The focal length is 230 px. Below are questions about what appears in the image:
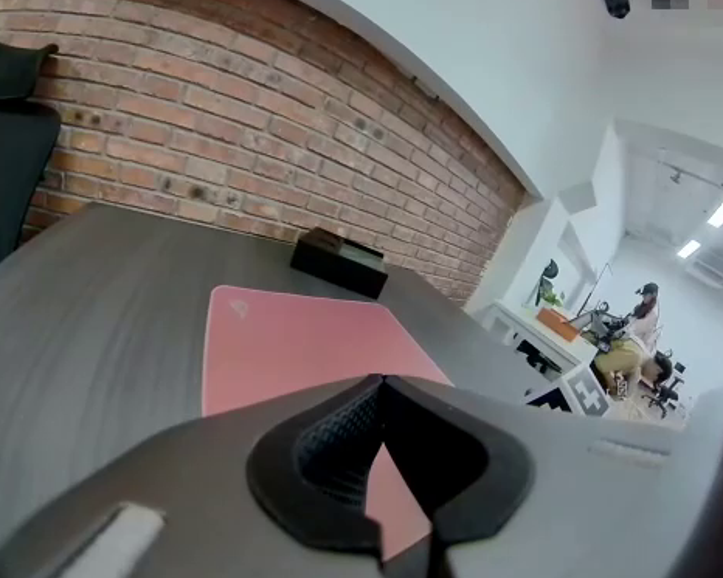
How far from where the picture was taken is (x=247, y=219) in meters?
0.657

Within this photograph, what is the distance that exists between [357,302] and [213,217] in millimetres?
486

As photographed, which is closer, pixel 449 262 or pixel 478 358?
pixel 478 358

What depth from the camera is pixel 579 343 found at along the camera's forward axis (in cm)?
111.3

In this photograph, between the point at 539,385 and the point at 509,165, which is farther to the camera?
the point at 509,165

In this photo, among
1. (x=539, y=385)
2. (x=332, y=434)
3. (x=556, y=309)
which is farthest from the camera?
(x=556, y=309)

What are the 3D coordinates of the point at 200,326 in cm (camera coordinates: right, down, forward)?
(-23.6, 5.8, 31.3)

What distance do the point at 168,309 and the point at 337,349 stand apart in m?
0.277

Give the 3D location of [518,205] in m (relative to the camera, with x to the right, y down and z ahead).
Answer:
(0.980, -0.511, 1.219)

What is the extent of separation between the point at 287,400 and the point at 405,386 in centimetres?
4.8

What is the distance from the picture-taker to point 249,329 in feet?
1.161

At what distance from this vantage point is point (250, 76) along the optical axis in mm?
445

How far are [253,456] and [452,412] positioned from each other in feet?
0.204

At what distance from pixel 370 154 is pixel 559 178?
1.155m

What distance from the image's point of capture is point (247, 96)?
1.551 ft

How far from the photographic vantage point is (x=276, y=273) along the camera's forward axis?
54.7cm

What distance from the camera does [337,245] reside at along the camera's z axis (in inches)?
26.44

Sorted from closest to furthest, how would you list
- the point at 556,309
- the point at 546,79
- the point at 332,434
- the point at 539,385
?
the point at 332,434 → the point at 539,385 → the point at 546,79 → the point at 556,309

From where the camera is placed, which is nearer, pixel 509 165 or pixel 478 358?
pixel 478 358

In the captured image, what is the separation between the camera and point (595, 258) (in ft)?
7.545

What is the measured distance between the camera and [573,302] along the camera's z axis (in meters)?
3.007

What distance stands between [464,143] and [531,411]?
1079 mm

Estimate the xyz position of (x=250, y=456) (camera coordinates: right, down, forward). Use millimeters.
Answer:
(-29, 43, 52)
